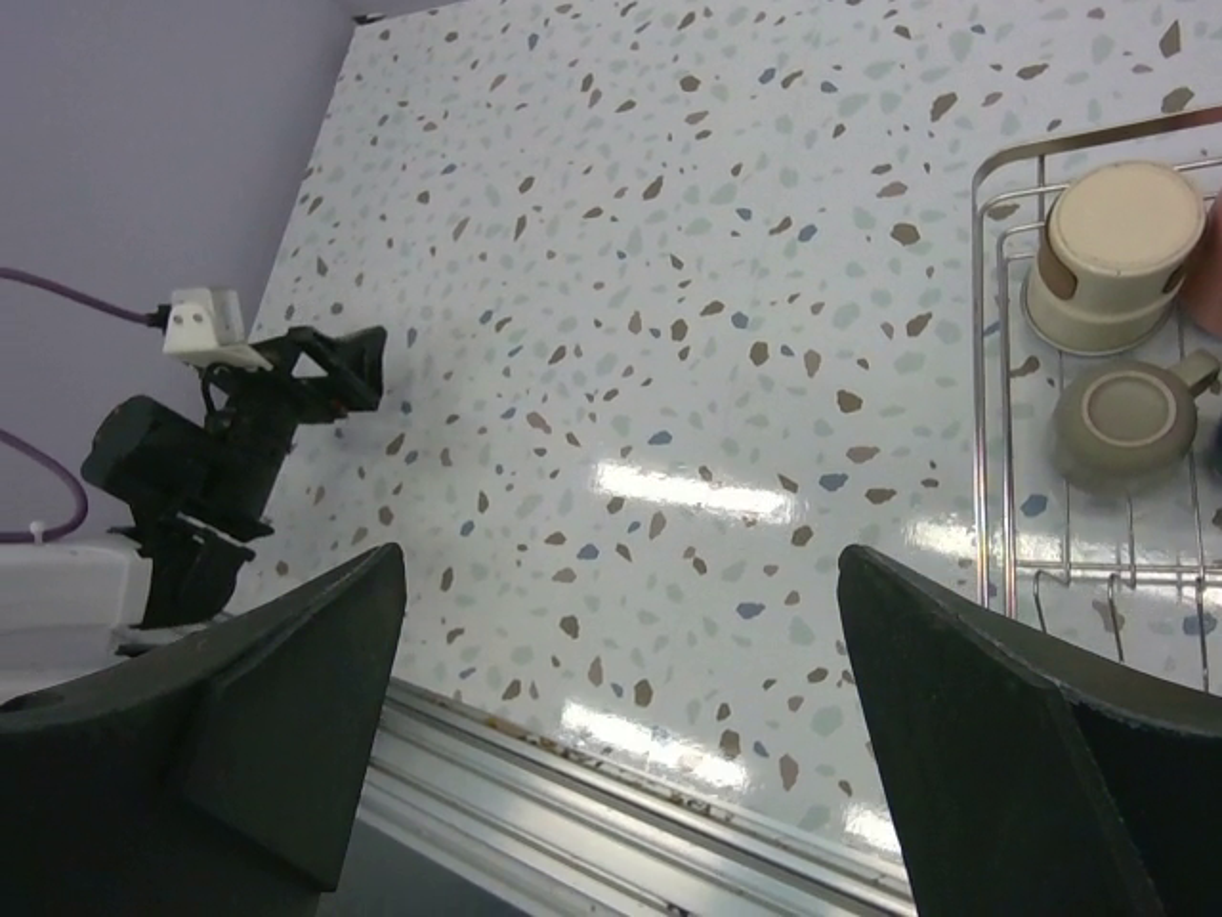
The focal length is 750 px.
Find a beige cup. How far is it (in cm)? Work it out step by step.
Position in the image: (1121, 230)
Opposite edges: (1071, 351), (1151, 163)
Span in the image = √((1151 − 1071)² + (351 − 163)²) = 204 px
Physical span ≈ 10.2 cm
Distance from the camera = focal length × physical span / span in the image = 750 × 10.2 / 204 = 37.5 cm
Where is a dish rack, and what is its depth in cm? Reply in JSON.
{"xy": [1054, 545], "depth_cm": 43.5}
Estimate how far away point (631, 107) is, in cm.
67.2
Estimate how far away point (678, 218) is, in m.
0.617
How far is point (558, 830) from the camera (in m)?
0.526
